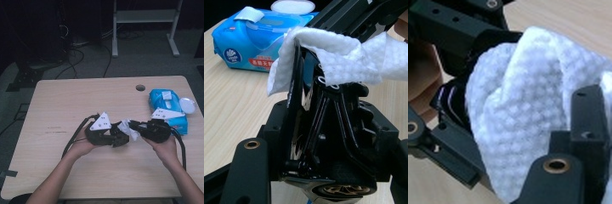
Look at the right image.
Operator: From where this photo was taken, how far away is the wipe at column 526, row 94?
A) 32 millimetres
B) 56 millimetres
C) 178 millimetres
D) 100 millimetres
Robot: D
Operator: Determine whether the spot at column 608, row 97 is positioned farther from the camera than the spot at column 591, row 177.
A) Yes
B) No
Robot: A
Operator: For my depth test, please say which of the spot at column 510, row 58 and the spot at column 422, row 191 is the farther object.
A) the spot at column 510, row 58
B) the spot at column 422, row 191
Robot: B
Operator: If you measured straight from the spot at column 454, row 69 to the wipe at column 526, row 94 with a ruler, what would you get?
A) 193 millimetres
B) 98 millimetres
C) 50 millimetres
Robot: B
